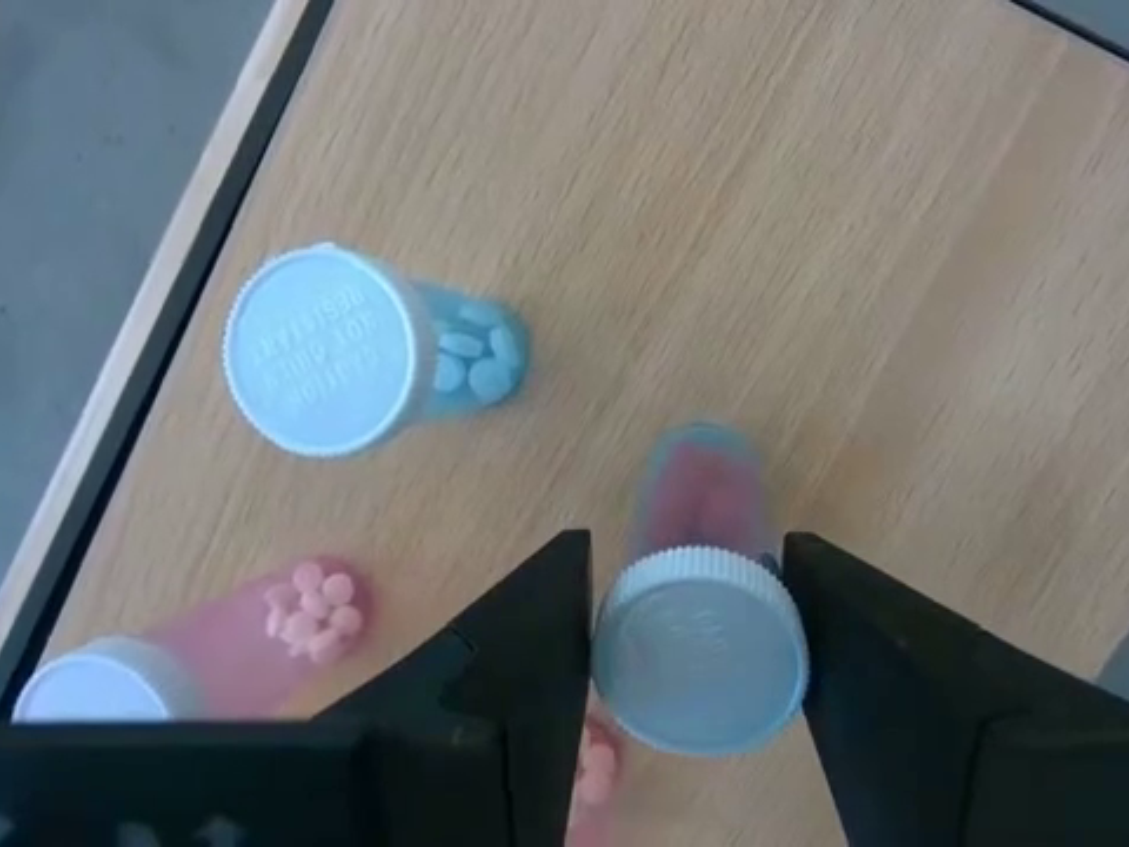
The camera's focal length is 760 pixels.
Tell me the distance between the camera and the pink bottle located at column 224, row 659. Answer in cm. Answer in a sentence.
The z-distance from the camera to the pink bottle located at column 224, row 659 is 12.1 cm.
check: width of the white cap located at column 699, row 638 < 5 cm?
Yes.
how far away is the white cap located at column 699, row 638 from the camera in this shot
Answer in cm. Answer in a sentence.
From where the picture was taken, the white cap located at column 699, row 638 is about 8.8 cm away.
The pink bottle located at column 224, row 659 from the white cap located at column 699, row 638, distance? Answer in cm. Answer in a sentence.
A straight line from the pink bottle located at column 224, row 659 to the white cap located at column 699, row 638 would be 8.0 cm long.
